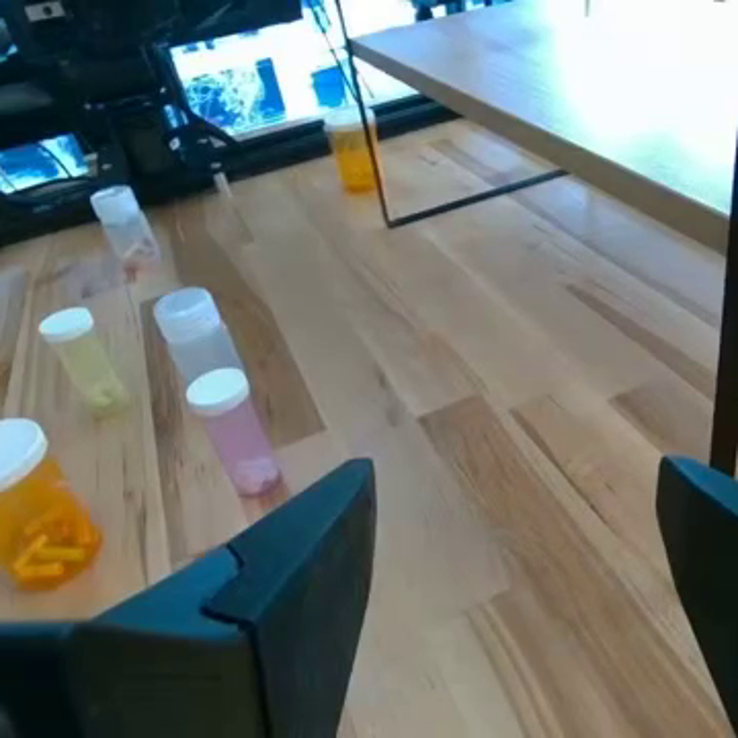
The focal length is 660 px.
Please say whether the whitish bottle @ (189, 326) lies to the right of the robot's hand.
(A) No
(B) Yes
(A) No

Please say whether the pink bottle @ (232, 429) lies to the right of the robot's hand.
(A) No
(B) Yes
(A) No

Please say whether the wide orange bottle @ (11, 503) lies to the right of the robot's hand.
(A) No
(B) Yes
(A) No

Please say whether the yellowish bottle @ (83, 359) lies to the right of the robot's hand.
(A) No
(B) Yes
(A) No

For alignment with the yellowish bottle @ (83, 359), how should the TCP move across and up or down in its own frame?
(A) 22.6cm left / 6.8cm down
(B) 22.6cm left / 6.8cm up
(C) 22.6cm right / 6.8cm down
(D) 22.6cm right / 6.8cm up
(A) 22.6cm left / 6.8cm down

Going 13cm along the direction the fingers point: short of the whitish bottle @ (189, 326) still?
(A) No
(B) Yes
(B) Yes

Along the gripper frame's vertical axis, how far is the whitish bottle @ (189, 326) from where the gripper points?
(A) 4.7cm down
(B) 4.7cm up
(A) 4.7cm down

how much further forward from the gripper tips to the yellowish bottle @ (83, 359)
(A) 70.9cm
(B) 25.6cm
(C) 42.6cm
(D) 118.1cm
(B) 25.6cm

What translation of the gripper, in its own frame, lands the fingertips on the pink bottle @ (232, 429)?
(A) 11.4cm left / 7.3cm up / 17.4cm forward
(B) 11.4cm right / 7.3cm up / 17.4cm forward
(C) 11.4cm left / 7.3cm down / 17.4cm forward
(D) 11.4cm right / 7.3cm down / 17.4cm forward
(C) 11.4cm left / 7.3cm down / 17.4cm forward

